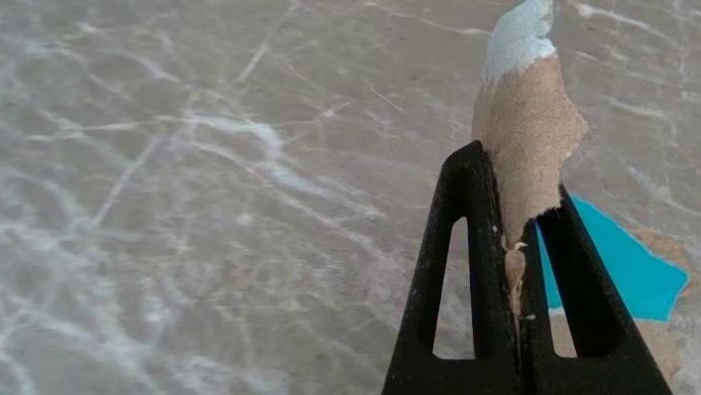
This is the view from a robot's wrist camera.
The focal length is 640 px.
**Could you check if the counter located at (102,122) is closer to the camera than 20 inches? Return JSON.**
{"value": true}

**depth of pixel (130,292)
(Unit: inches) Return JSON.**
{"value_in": 7.1}

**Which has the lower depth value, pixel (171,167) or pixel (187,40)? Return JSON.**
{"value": "pixel (171,167)"}

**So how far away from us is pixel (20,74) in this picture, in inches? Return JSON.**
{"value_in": 9.2}

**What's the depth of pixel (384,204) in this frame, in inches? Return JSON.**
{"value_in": 7.6}

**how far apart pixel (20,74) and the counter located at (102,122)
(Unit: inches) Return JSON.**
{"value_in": 1.6}

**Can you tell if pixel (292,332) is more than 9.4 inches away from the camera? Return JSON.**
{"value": false}

